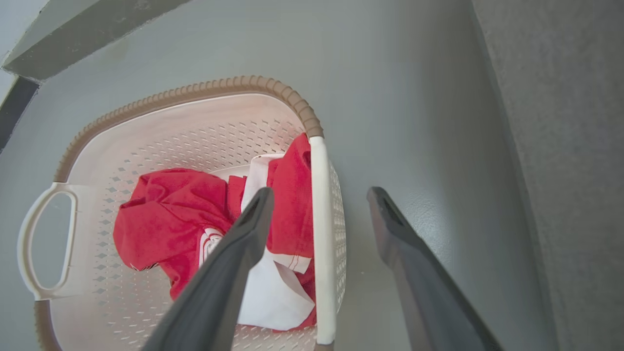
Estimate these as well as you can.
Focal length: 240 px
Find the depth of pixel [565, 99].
about 0.141 m
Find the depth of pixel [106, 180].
about 0.257 m
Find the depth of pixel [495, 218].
about 0.222 m
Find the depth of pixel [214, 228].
about 0.245 m
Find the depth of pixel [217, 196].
about 0.267 m
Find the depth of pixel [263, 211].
about 0.092 m
